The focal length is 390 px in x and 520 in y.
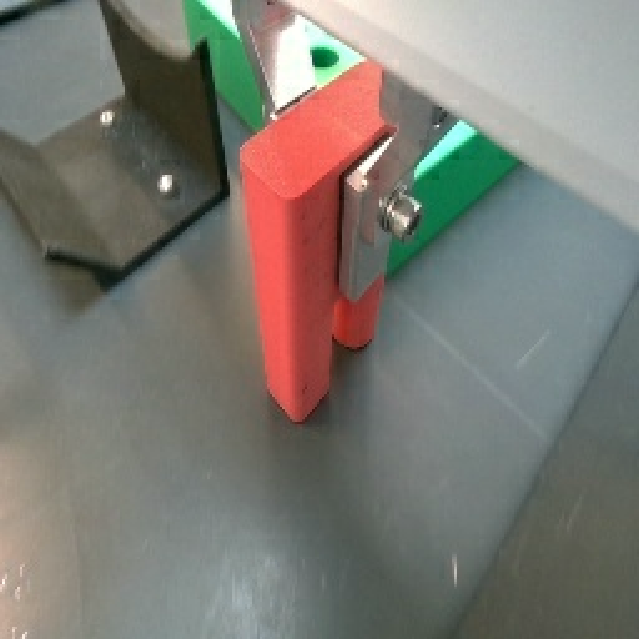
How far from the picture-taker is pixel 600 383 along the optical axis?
0.178 meters

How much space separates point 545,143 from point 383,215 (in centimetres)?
6.3

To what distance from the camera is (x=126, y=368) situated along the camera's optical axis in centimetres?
19.5

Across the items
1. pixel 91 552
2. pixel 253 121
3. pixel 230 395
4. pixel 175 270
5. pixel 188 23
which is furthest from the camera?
pixel 188 23

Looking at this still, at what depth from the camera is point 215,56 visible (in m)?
0.284

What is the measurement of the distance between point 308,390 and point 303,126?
88 millimetres

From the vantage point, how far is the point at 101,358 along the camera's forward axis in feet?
0.650

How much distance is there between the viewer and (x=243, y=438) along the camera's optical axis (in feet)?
0.589

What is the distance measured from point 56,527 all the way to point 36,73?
0.971 feet

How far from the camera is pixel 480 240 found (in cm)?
23.7

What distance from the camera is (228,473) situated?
17.2cm

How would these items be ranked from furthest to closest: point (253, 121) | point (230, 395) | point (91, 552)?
point (253, 121) > point (230, 395) > point (91, 552)

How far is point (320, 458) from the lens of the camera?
0.576ft

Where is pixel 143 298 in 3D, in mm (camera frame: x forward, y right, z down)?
(215, -94, -9)

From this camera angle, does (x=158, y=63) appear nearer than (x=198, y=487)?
No

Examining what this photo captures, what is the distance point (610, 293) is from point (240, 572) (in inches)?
8.88

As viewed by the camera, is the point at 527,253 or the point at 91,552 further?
the point at 527,253

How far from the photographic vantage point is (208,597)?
0.150 m

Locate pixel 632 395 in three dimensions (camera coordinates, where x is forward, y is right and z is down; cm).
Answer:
(16.4, 13.6, 2.4)

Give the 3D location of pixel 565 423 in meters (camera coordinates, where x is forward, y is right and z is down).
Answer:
(0.184, 0.121, 0.037)

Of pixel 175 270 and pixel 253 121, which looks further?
pixel 253 121

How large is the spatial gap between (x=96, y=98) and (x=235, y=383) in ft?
0.760

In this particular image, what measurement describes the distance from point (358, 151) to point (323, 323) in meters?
0.058
